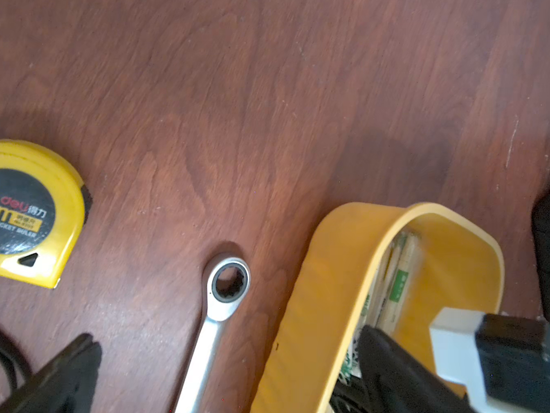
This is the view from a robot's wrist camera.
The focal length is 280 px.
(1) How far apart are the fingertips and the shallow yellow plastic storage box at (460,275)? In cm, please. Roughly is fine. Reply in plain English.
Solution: My estimate: 25 cm.
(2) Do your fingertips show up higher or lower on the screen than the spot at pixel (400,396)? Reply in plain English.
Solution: In the frame, the fingertips appear higher than the spot at pixel (400,396).
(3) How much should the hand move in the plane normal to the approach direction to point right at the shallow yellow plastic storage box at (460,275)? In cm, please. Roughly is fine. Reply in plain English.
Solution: Go 20 cm right and 9 cm down.
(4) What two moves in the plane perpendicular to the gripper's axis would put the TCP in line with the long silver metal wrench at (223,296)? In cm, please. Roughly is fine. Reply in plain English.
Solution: Move 1 cm left and 6 cm down.
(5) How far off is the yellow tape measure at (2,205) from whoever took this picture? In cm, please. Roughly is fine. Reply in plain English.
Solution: 11 cm.
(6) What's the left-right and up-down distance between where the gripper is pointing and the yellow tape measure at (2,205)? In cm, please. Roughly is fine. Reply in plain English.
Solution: Jog 10 cm left and 3 cm up.
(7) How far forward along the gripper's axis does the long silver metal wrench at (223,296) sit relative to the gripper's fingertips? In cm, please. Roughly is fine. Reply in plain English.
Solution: 7 cm in the pointing direction.
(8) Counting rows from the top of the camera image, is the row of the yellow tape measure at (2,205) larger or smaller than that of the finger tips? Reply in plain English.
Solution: The row number is smaller for the yellow tape measure at (2,205).
